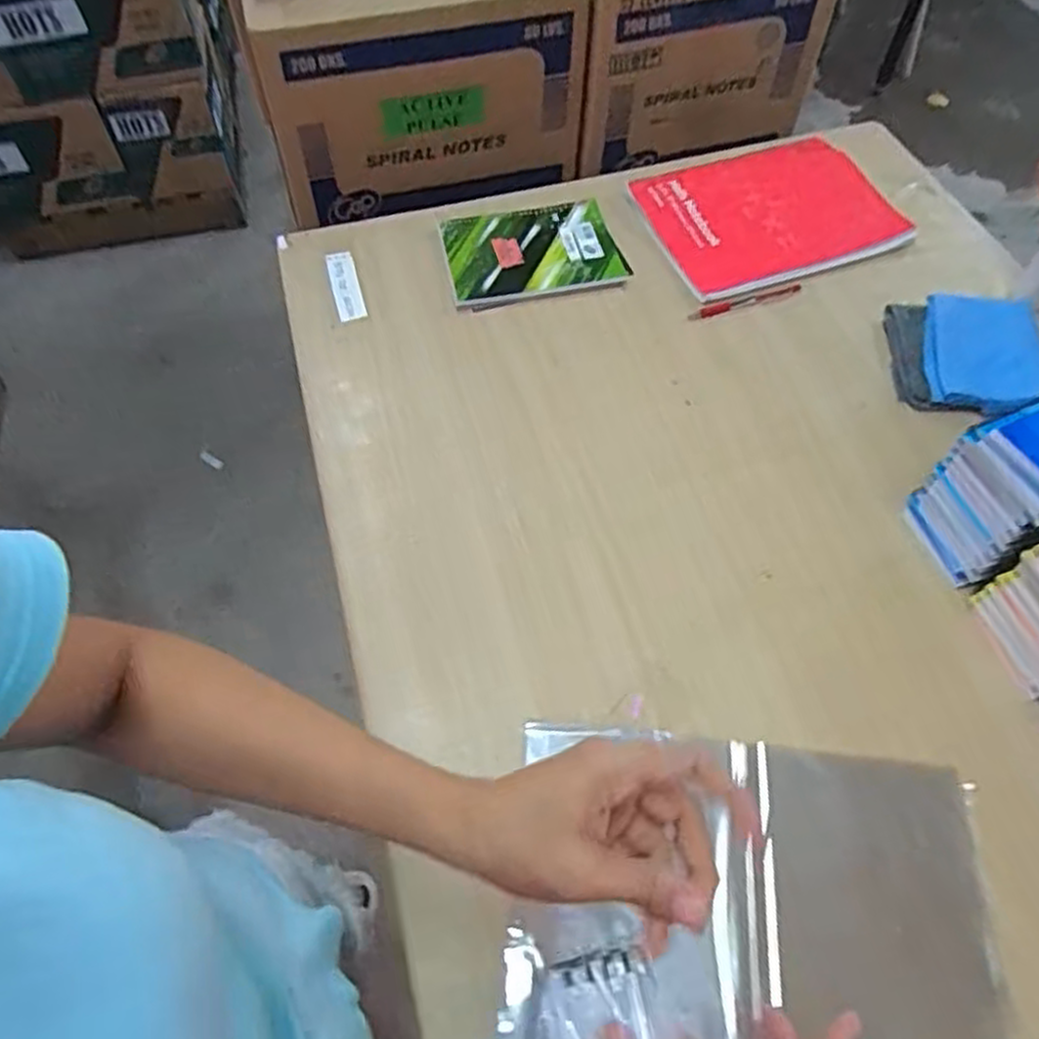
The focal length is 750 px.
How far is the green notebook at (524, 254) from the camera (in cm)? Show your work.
Edge pixels: (446, 266), (612, 238)
Actual span parallel to the image plane ~ 19.8 cm
Span in the image = sqrt((612 - 446)**2 + (266 - 238)**2) = 168 px
Depth = focal length * actual span / span in the image = 750 * 19.8 / 168 = 88.4 cm
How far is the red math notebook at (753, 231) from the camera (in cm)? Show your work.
Edge pixels: (628, 186), (913, 237)
Actual span parallel to the image plane ~ 34.9 cm
Span in the image = sqrt((913 - 628)**2 + (237 - 186)**2) = 290 px
Depth = focal length * actual span / span in the image = 750 * 34.9 / 290 = 90.3 cm
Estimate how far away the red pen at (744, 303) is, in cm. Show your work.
Edge pixels: (688, 316), (801, 286)
Actual span parallel to the image plane ~ 13.0 cm
Span in the image = sqrt((801 - 688)**2 + (316 - 286)**2) = 117 px
Depth = focal length * actual span / span in the image = 750 * 13.0 / 117 = 83.3 cm
